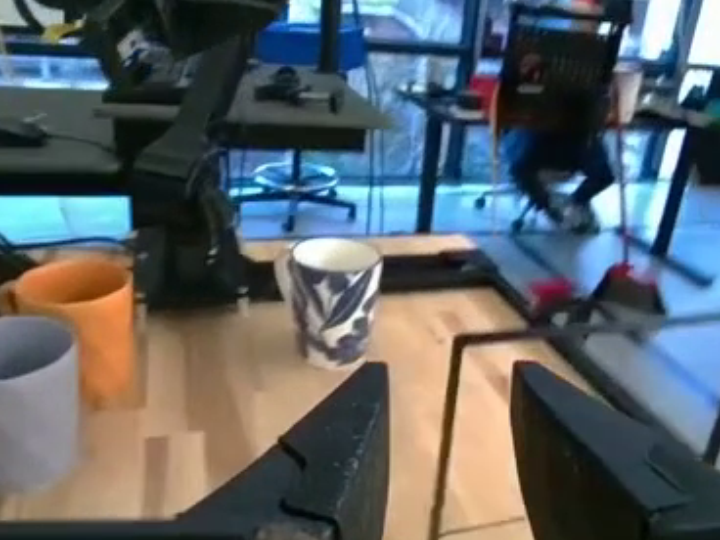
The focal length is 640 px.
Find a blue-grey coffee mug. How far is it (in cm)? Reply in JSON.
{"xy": [329, 269], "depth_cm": 61.1}
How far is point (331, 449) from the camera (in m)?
0.072
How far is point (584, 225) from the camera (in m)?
3.567
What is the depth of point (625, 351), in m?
2.249
